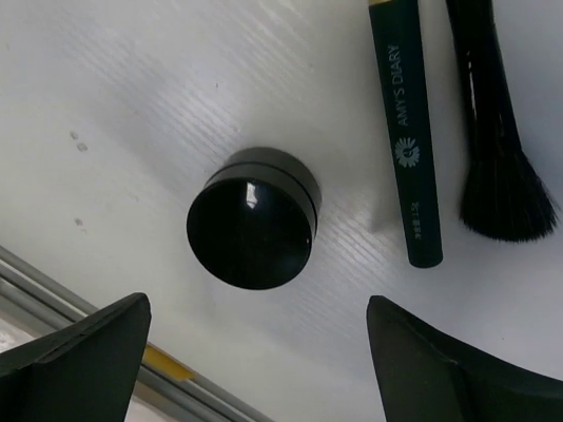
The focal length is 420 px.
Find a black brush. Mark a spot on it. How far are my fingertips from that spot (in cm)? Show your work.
Where the fingertips would meet: at (256, 303), depth ≈ 14.9 cm
Black brush: at (506, 206), depth ≈ 14.1 cm
Forward = object depth - fingertip depth = 14.1 - 14.9 = -0.8 cm
Right of the fingertips ≈ 8.6 cm
Down from the fingertips ≈ -3.4 cm
Total distance = √(forward² + right² + down²) = √((-0.8)² + 8.6² + (-3.4)²) = 9.3 cm
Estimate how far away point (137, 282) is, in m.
0.205
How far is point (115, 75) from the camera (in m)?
0.152
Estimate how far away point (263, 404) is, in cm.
23.7
